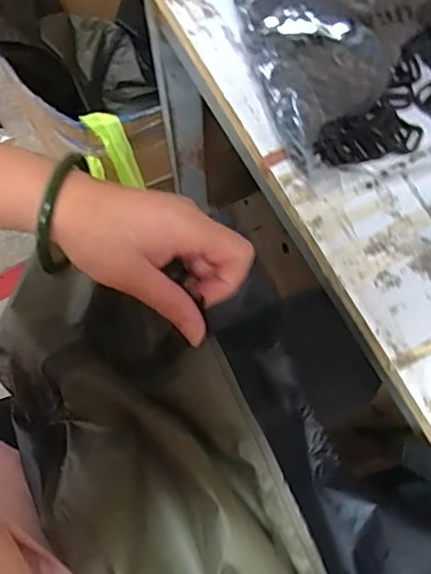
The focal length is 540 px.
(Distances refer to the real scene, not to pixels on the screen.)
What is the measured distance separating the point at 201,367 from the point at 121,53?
3.147 ft

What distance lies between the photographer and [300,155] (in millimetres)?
435

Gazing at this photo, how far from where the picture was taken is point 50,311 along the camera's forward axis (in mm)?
381

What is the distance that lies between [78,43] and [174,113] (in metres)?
0.475

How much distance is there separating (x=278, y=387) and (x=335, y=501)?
0.334 ft

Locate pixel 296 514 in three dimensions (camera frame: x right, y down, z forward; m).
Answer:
(0.050, 0.140, 0.318)

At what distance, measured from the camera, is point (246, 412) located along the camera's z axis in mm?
326

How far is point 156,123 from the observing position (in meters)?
0.770

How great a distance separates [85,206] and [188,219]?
0.058m

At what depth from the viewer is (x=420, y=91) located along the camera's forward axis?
467mm

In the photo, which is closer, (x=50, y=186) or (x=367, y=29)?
(x=50, y=186)

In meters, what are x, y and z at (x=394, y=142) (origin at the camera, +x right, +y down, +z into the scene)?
(0.138, -0.108, 0.439)

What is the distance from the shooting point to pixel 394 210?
17.18 inches

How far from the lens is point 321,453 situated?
439 millimetres

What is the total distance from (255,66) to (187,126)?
0.292m

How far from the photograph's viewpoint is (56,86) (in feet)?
2.787

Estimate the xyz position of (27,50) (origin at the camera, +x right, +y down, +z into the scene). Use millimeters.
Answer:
(-274, -338, 834)

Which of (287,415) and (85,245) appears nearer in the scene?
(85,245)

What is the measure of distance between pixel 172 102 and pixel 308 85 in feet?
0.980

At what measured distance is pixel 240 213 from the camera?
1059 millimetres

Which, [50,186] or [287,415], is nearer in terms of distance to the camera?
[50,186]
